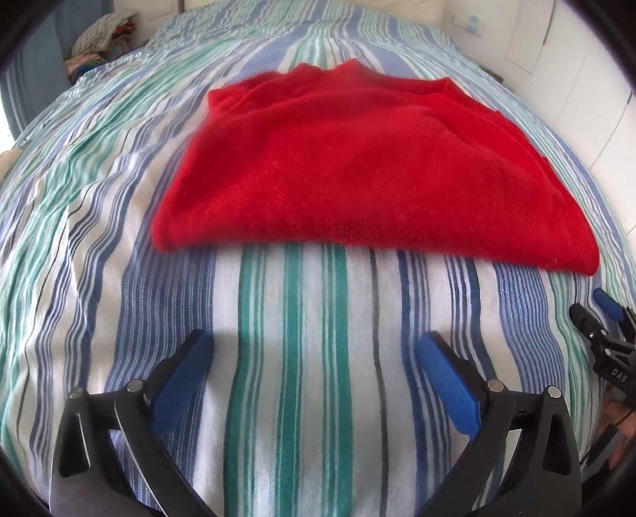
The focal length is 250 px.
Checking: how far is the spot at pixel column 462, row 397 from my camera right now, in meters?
0.059 meters.
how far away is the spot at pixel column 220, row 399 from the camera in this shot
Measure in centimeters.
7.7 centimeters.
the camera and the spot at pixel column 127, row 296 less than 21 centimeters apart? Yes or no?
Yes.
